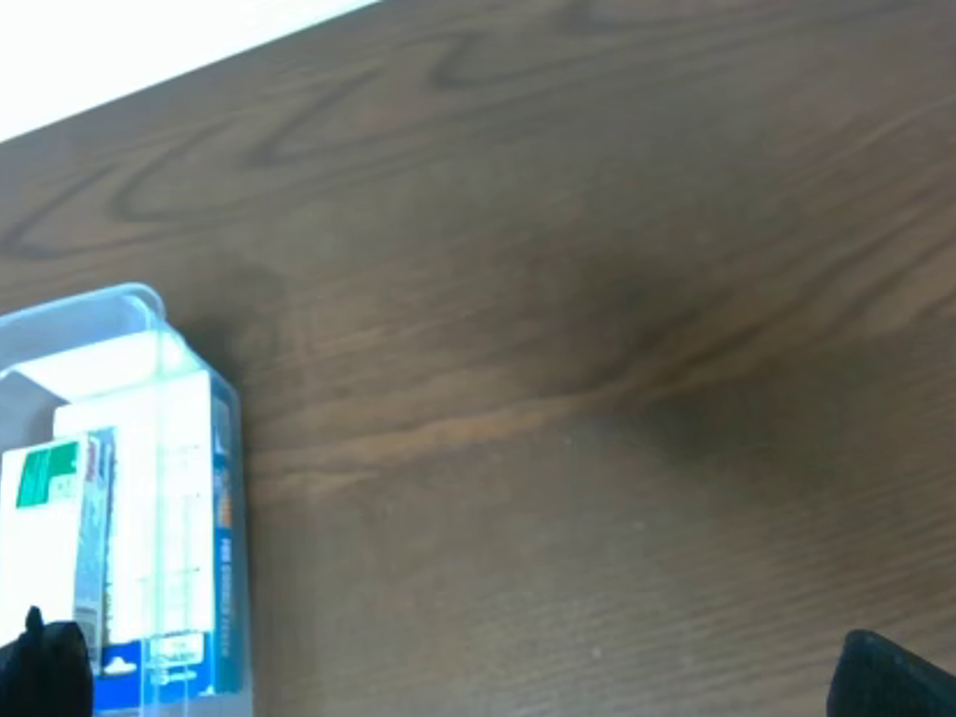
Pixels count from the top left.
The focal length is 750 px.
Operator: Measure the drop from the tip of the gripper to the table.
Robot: about 27.0cm
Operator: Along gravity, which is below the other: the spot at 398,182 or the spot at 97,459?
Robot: the spot at 398,182
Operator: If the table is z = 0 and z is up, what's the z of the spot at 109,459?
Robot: about 4.2cm
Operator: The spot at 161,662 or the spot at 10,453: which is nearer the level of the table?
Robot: the spot at 161,662
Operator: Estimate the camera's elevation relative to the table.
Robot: about 36.8cm
